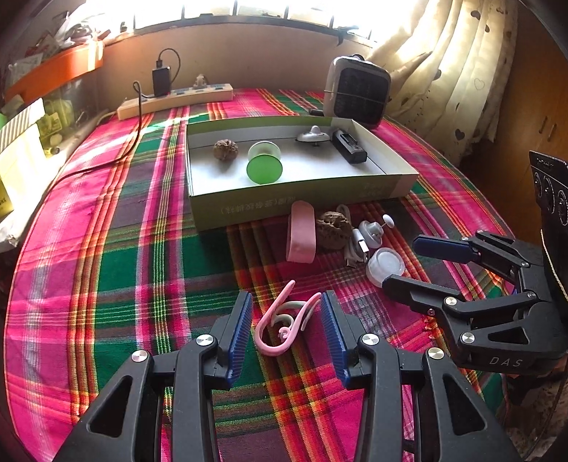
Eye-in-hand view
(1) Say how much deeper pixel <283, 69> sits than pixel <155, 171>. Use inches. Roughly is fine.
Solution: Depth difference is 12 inches.
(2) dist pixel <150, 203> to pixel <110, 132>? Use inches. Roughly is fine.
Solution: Straight line: 11 inches.
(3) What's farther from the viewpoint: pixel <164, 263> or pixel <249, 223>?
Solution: Pixel <249, 223> is the more distant one.
